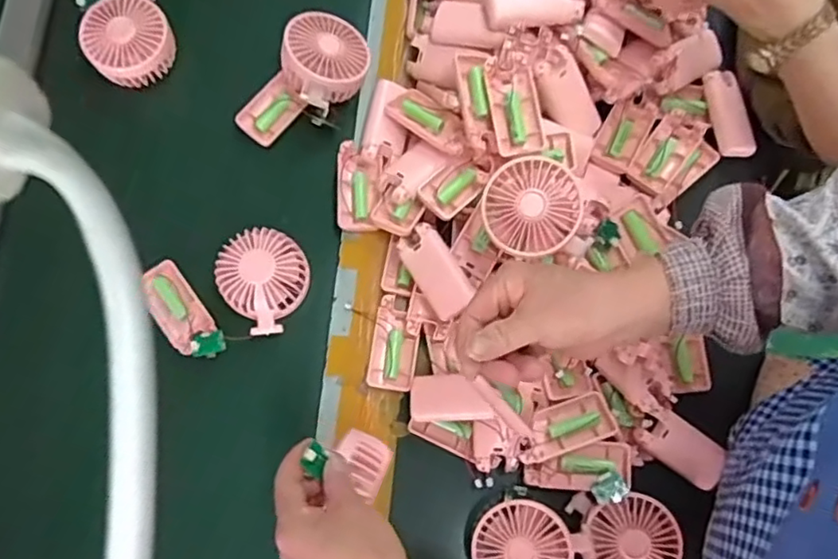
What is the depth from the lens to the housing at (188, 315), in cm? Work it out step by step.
Edge pixels: (149, 269), (211, 358)
True size across the line of sight ≈ 10.7 cm
Size in pixels = √((211 − 149)² + (358 − 269)²) = 108 px
Focal length ≈ 610 px
Depth = focal length × true size / size in pixels = 610 × 10.7 / 108 = 60.4 cm
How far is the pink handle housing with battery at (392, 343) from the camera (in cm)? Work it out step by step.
Edge pixels: (402, 297), (387, 390)
True size across the line of sight ≈ 9.5 cm
Size in pixels = √((402 − 387)² + (390 − 297)²) = 94 px
Depth = focal length × true size / size in pixels = 610 × 9.5 / 94 = 61.6 cm
